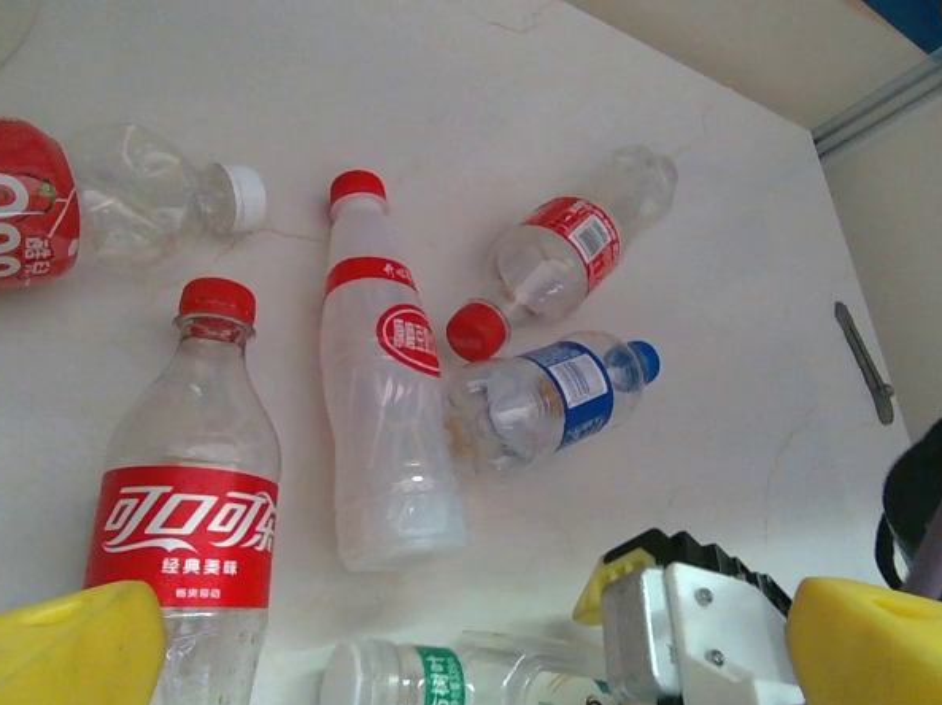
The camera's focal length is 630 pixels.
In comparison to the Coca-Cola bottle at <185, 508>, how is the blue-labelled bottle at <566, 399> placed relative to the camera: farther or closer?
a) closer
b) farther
b
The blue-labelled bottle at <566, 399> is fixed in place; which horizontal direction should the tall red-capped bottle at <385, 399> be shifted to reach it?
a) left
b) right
b
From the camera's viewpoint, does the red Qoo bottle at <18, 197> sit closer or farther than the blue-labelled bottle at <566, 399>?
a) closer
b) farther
a
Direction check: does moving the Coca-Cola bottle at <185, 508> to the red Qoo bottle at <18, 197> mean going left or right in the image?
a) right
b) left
b
